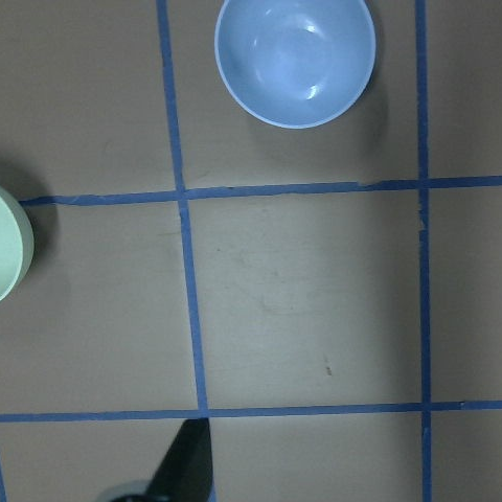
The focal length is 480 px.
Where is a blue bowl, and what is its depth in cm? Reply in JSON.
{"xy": [295, 58], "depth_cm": 45.2}
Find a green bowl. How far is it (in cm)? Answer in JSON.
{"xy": [6, 234], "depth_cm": 48.8}
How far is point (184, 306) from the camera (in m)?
0.509
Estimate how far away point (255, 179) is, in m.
0.483
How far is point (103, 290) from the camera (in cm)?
50.6
